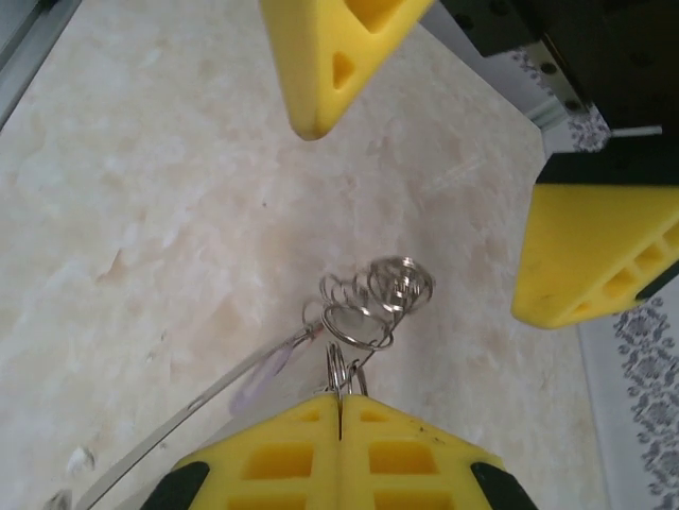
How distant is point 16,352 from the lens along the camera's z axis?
0.22 m

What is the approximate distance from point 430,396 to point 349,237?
0.17m

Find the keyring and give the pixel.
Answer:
(395, 285)

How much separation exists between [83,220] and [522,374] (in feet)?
1.58

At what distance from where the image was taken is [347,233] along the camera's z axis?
40.3 cm

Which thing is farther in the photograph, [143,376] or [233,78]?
[233,78]

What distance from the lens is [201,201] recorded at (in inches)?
12.53

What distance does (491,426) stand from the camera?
437mm

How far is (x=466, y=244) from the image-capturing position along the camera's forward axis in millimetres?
521

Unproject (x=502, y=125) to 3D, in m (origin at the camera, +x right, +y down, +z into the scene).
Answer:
(0.279, -0.229, 0.713)

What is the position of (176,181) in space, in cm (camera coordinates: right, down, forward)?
(-12.2, -5.9, 31.2)

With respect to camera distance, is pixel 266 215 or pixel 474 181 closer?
pixel 266 215

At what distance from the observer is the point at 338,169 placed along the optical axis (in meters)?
0.42

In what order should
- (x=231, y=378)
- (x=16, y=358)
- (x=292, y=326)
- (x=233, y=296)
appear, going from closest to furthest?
(x=16, y=358) → (x=231, y=378) → (x=233, y=296) → (x=292, y=326)

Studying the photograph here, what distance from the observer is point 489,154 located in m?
0.64

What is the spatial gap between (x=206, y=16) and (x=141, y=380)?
32.6 cm

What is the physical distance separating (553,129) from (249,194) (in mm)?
736

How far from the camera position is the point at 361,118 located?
0.48 meters
